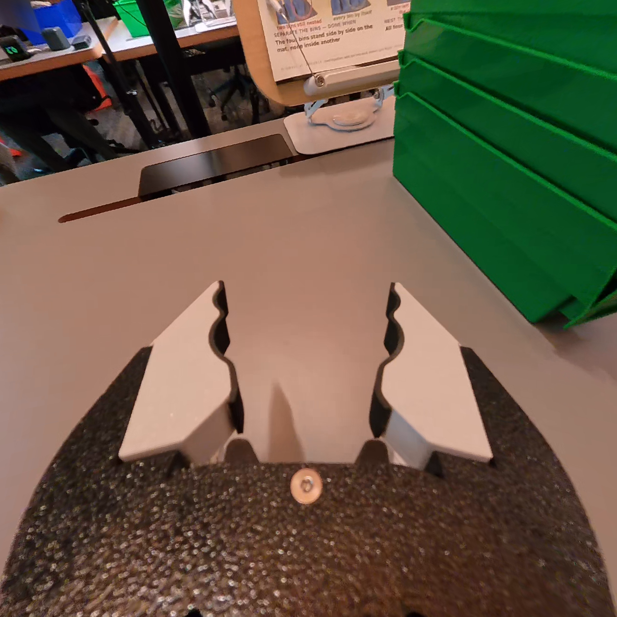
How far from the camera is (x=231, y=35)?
44.15 inches

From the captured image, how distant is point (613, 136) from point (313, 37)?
31.6 centimetres

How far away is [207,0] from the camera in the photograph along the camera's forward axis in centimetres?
116.0

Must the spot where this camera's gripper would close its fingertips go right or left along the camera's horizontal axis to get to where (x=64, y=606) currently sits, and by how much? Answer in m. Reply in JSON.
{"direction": "left", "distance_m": 0.035}

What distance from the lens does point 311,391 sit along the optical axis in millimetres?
211

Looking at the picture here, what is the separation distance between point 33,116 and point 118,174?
1.652m

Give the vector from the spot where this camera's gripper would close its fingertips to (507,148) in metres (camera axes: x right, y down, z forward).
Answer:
(0.145, -0.102, 0.036)

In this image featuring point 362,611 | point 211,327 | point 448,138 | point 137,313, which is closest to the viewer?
point 362,611

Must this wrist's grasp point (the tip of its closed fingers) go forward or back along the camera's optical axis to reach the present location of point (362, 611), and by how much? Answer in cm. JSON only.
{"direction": "back", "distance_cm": 11.6}

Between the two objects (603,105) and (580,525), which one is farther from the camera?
(603,105)

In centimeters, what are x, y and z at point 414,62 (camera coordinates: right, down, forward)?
(10.3, -23.9, 25.2)

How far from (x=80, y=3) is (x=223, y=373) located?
5.331 feet

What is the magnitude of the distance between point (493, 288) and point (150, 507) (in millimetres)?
292

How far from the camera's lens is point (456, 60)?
0.689 feet

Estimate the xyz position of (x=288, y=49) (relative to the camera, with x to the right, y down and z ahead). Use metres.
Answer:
(-0.023, -0.299, 0.298)

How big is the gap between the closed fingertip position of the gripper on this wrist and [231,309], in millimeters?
139

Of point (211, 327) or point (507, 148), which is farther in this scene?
point (507, 148)

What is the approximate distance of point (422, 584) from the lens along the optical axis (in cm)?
3.9

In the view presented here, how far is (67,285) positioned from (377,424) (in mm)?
391

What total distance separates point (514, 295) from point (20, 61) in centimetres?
193.8

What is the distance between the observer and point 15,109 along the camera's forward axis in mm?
1174

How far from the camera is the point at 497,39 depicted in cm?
17.4

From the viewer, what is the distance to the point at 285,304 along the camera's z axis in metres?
0.263

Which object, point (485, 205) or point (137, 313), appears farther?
point (137, 313)

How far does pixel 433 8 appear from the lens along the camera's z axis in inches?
8.58

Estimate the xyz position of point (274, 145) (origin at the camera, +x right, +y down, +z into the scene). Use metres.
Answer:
(-0.059, -0.286, 0.454)

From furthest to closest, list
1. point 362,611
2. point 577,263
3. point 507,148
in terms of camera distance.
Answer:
point 507,148
point 577,263
point 362,611
